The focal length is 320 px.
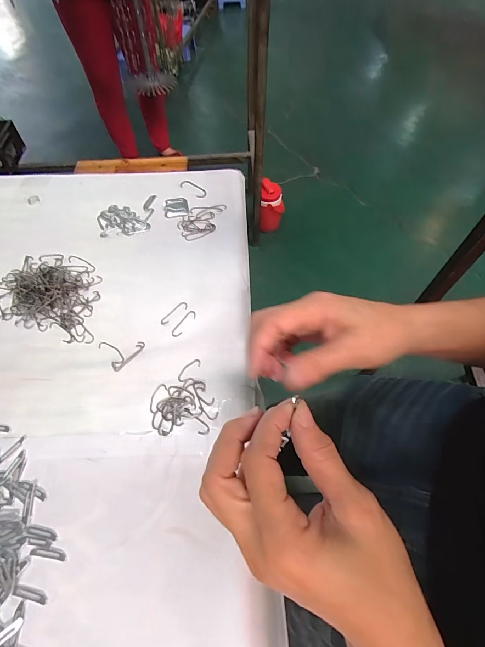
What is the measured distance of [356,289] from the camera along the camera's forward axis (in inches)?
75.59

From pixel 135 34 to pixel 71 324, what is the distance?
36.62 inches

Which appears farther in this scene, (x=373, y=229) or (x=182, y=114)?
(x=373, y=229)

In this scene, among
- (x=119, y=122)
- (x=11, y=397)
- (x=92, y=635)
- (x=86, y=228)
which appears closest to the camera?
(x=92, y=635)

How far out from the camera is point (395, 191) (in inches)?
86.12

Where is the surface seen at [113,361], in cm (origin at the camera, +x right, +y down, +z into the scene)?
(-14.9, 4.5, 37.2)

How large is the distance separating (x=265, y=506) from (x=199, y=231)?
1.324 feet

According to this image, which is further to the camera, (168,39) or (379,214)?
(379,214)

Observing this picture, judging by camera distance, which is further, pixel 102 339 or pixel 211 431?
pixel 102 339

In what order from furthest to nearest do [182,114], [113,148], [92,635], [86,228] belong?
[182,114] → [113,148] → [86,228] → [92,635]

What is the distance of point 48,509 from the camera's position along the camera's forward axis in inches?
11.84

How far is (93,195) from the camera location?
507 millimetres

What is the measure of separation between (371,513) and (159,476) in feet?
0.740

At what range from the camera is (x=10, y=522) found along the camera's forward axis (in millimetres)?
294

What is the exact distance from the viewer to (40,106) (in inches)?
51.56

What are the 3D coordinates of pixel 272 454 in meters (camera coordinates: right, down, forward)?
(0.015, 0.065, 0.160)

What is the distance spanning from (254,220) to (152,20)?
0.727 meters

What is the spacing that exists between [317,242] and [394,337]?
163.1 centimetres

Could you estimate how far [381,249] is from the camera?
191.4 centimetres

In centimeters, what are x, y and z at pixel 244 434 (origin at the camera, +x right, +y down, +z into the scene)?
(0.1, 6.1, 17.5)

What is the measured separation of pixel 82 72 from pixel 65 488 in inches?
60.13

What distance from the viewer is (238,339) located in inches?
15.52

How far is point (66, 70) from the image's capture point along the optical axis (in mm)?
1240
